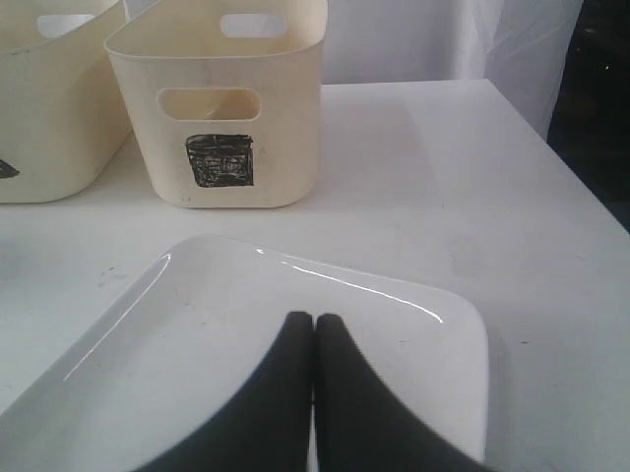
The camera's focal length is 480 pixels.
My fingers vs the large white plate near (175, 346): how far apart, left to right in inches? Return JSON. Use signs: + is left. -> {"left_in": 3.6}
Determine the axial distance between the fingertips and the large white plate. Answer in inches. Return JSON. -> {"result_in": 7.0}
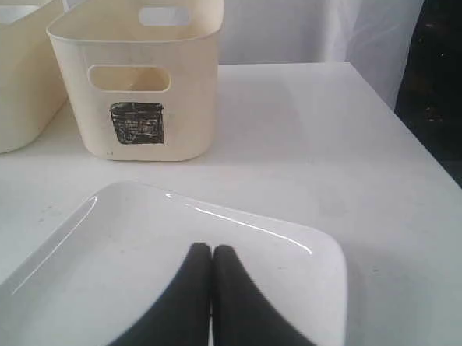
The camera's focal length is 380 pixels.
My fingers vs the large white plate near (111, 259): how far apart, left to right in inches? Return JSON. Positive means left. -> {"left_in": 3.4}
Determine the axial distance between the fingertips and the large white plate. Answer in inches. Return JSON. -> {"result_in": 7.5}
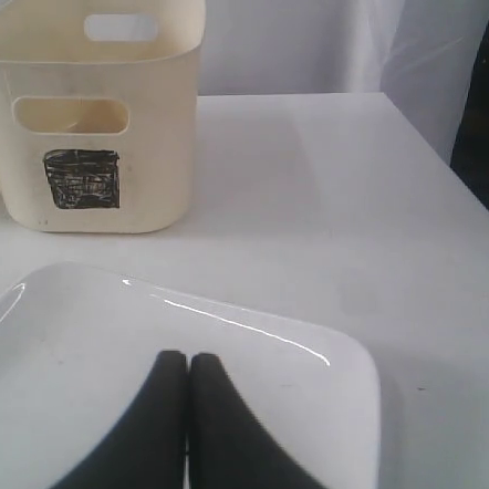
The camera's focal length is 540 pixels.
My fingers vs the large white plate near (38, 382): how far apart, left to right in inches? Return JSON. Use signs: + is left. -> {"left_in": 3.5}
Determine the axial distance between the fingertips and the large white plate. Answer in inches. Return JSON. -> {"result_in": 7.2}
